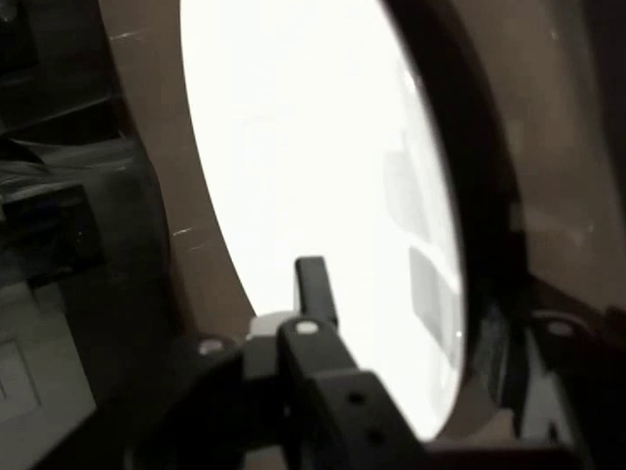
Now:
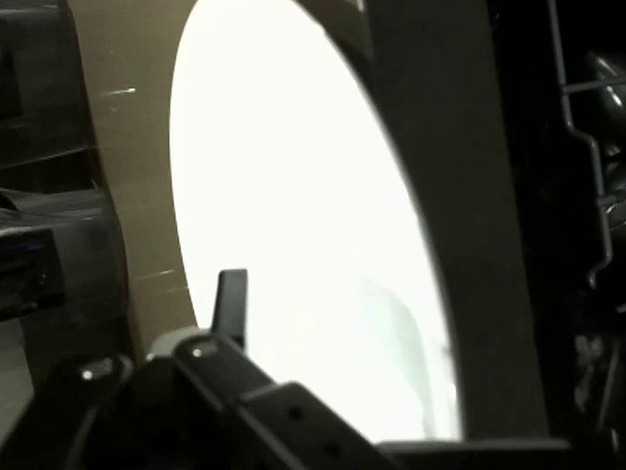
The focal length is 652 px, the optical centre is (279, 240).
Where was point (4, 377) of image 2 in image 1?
[47, 349]
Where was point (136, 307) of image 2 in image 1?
[179, 261]
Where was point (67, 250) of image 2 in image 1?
[101, 206]
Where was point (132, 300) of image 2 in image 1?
[175, 254]
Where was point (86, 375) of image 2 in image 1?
on the gripper
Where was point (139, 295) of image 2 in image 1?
[182, 246]
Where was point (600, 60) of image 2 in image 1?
out of view
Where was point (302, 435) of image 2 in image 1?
on the gripper
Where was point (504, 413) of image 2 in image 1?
out of view
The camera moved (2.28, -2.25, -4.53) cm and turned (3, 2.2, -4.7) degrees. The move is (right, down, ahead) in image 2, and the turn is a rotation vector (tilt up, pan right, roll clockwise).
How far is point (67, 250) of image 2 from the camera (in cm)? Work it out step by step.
Match in image 1: (101, 206)
Lens distortion: small
Without the rotation = (101, 206) rotated by (-3, -2.2, 4.7) degrees = (76, 224)
Shift in y = 224 - 250 = -26 px
Pixels from centre = 224 - 240 = -16 px
Depth = (focal length * move down - pixels from centre * move ahead) / shift = (652 * (-2.25) - (-16) * (-4.53)) / (-26) = (-1467 - 72.48) / (-26) = -1539.48 / (-26) = 59.2 cm
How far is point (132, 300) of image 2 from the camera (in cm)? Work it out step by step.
Match in image 1: (175, 254)
Lens distortion: small
Without the rotation = (175, 254) rotated by (-3, -2.2, 4.7) degrees = (147, 279)
Shift in y = 279 - 300 = -21 px
Pixels from centre = 279 - 240 = 39 px
Depth = (focal length * move down - pixels from centre * move ahead) / shift = (652 * (-2.25) - 39 * (-4.53)) / (-21) = (-1467 - (-176.67)) / (-21) = -1290.33 / (-21) = 61.4 cm
